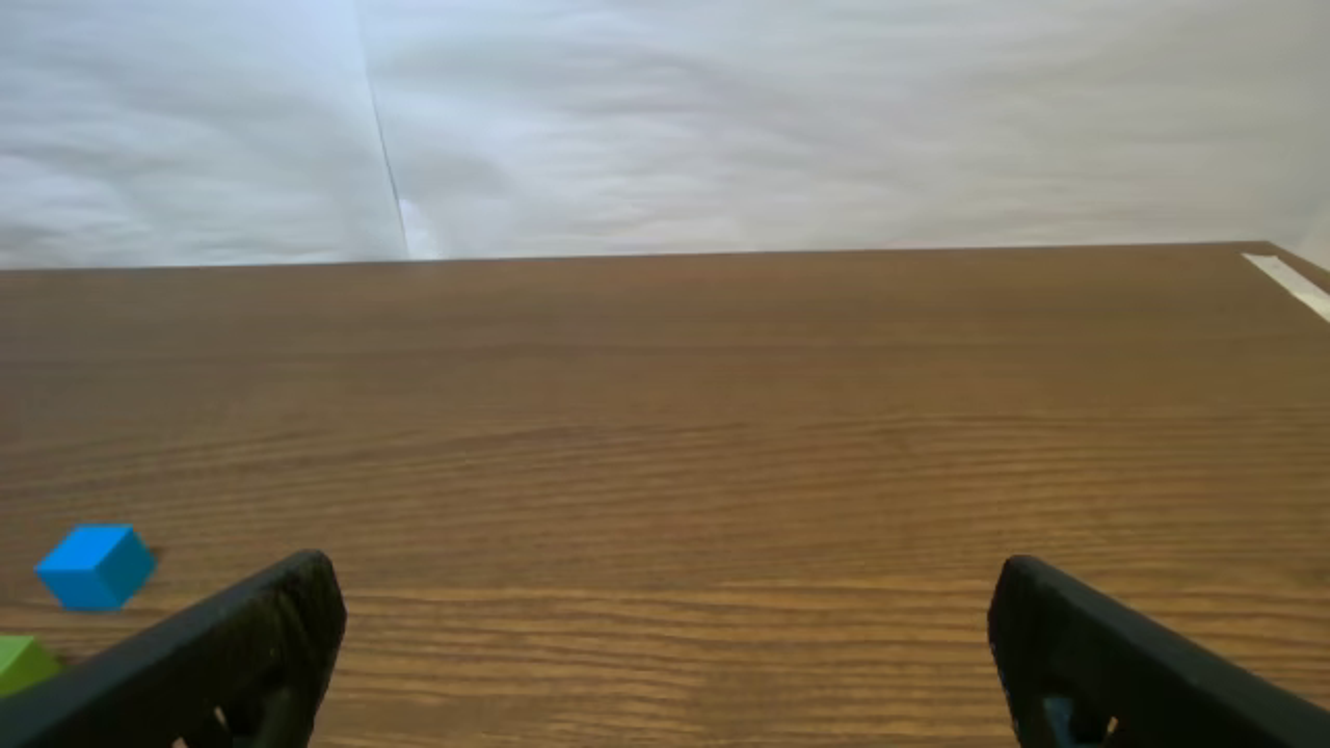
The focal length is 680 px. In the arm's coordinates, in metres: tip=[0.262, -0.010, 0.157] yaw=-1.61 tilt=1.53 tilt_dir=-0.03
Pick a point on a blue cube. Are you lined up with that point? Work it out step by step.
Blue cube: pixel (94, 562)
Spot straight below the gripper: below the picture
Offset right in the picture ≈ -0.258 m
Offset up in the picture ≈ 0.140 m
Picture right, in the arm's axes = (cos(yaw), sin(yaw)) = (cos(-1.61), sin(-1.61)) = (-0.039, -0.999)
Picture up, in the arm's axes = (-sin(yaw), cos(yaw)) = (0.999, -0.039)
Move = offset right × picture right + offset up × picture up = -0.258 × (-0.039, -0.999) + 0.140 × (0.999, -0.039) = (0.150, 0.252) m
New position = tip + move = (0.262, -0.010) + (0.150, 0.252) = (0.412, 0.242) m
Distance to move = √(0.150² + 0.252²) = 0.293 m
Lined up (within 0.02 m)? 0.293 ≥ 0.02, so no
